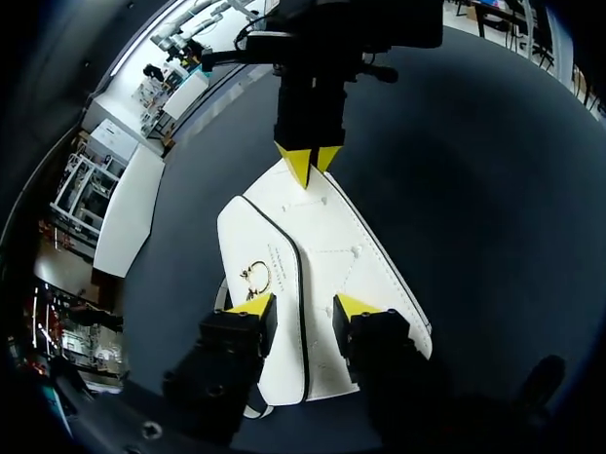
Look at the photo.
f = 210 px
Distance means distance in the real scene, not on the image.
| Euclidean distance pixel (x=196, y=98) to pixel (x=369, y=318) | 61 in |
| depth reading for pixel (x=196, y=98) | 42 in |
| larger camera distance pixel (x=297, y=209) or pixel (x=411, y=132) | pixel (x=411, y=132) |
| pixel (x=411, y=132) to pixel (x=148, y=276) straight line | 24 in |
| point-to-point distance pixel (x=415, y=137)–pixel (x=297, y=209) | 6 in |
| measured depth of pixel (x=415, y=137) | 8 in |
